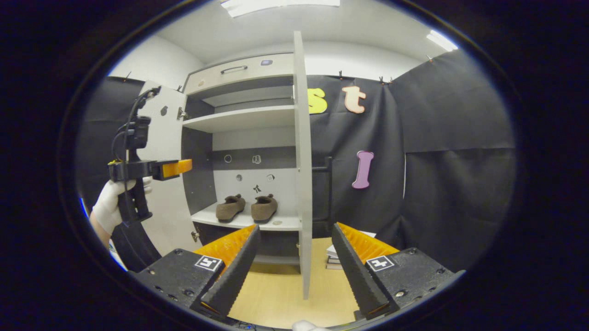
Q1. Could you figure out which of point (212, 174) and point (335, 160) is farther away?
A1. point (335, 160)

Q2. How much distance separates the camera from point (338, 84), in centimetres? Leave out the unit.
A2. 92.1

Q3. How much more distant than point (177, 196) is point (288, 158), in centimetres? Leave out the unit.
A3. 32.1

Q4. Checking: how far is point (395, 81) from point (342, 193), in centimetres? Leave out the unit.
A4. 113.8

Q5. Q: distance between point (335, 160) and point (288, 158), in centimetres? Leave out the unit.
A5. 39.7

